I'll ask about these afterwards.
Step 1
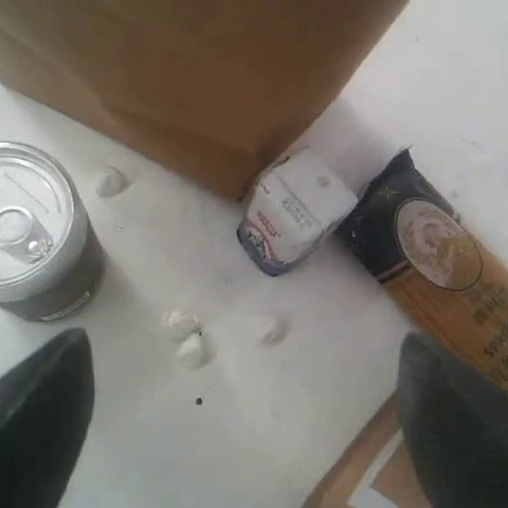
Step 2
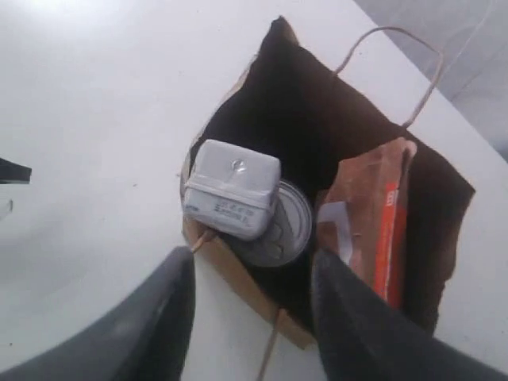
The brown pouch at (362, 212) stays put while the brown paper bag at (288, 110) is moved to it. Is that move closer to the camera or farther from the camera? closer
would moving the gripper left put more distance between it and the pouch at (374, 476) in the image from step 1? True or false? true
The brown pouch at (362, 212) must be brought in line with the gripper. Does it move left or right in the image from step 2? left
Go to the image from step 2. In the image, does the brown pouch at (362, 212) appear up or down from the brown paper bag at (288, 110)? down
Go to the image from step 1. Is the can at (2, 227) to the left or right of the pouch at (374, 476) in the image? left
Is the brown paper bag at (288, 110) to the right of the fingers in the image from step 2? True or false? true
